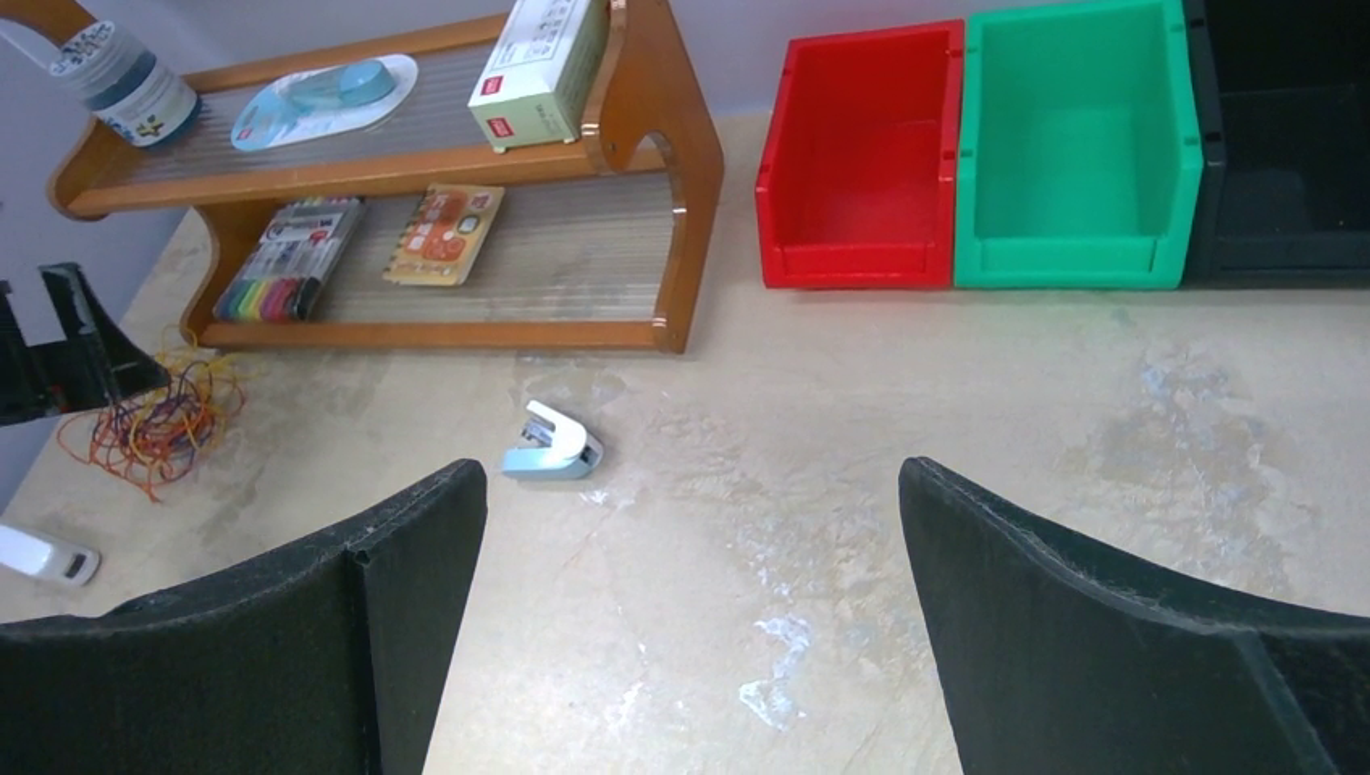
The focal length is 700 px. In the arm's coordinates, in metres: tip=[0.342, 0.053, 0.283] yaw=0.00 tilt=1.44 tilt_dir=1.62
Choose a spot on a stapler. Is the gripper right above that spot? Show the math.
Stapler: pixel (563, 456)
Spot straight below the gripper: (857, 673)
Error right in the picture ~ -0.171 m
Error up in the picture ~ 0.139 m
Picture right, in the arm's axes = (cos(yaw), sin(yaw)) = (cos(0.00), sin(0.00)) = (1.000, 0.000)
Picture up, in the arm's axes = (-sin(yaw), cos(yaw)) = (0.000, 1.000)
Move = error right * picture right + error up * picture up = -0.171 * (1.000, 0.000) + 0.139 * (0.000, 1.000) = (-0.171, 0.139) m
Target = tip + move = (0.342, 0.053) + (-0.171, 0.139) = (0.171, 0.192) m
Length of the move = sqrt((-0.171)**2 + 0.139**2) = 0.220 m
Lined up (within 0.02 m)? 0.220 >= 0.02, so no
